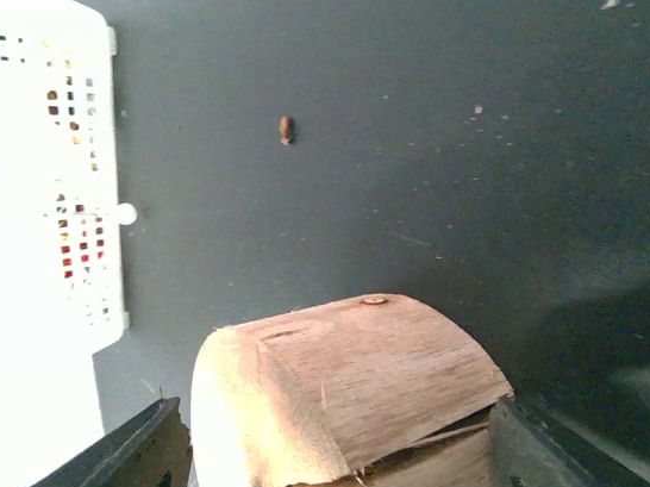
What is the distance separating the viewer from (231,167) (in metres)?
0.217

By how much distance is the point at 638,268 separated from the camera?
84mm

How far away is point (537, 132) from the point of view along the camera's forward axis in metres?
0.097

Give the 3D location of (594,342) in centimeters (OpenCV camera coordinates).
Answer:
(5.4, 2.0, 9.1)

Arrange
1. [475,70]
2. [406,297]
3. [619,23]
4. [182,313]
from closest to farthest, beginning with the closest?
[619,23], [475,70], [406,297], [182,313]

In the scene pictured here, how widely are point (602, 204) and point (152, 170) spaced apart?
0.287 metres

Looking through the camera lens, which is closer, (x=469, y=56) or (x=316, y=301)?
(x=469, y=56)

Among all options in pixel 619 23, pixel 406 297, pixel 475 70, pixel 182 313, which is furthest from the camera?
pixel 182 313

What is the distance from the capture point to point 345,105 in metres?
0.146

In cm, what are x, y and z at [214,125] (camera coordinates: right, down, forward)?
(-5.3, -5.7, 22.8)

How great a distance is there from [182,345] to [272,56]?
204 millimetres

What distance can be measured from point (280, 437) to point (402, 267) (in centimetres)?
5.8

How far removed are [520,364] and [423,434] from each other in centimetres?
3.3

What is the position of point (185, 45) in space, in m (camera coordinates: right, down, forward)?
(-0.073, -0.104, 0.247)

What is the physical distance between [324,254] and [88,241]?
0.949 ft

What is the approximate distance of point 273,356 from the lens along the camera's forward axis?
0.098 meters

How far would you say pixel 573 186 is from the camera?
92 mm

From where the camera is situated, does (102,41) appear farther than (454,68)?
Yes

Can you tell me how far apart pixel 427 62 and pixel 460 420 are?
86mm

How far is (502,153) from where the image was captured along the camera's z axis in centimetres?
10.4

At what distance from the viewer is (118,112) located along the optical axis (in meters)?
0.374

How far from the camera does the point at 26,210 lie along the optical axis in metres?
0.345
